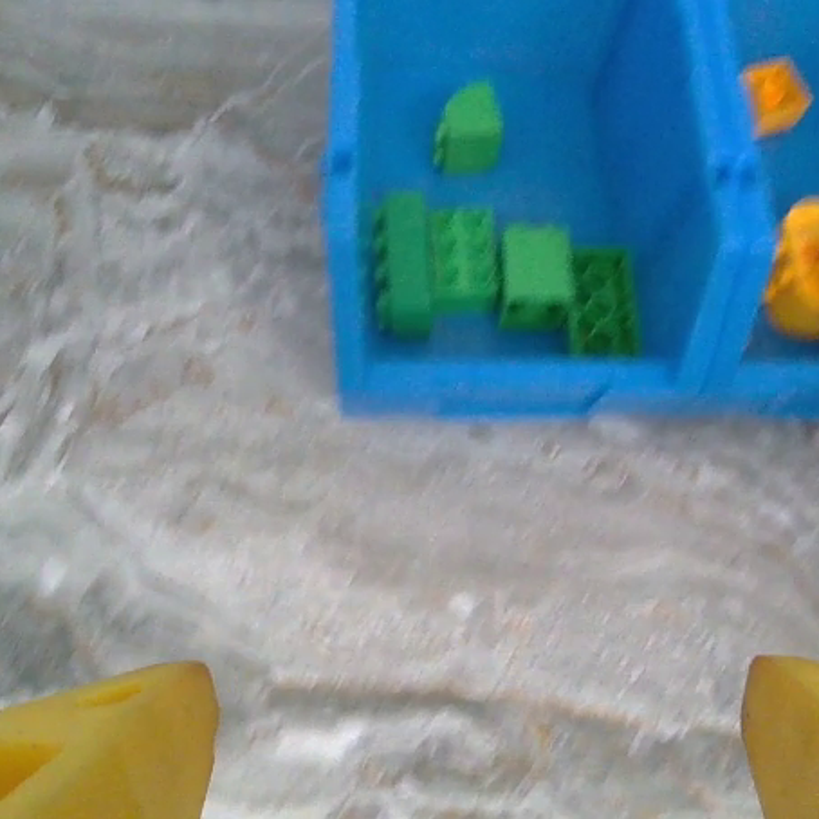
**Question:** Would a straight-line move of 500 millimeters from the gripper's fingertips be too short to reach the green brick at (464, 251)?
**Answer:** No

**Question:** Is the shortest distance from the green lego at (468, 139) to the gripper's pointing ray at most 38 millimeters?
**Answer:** No

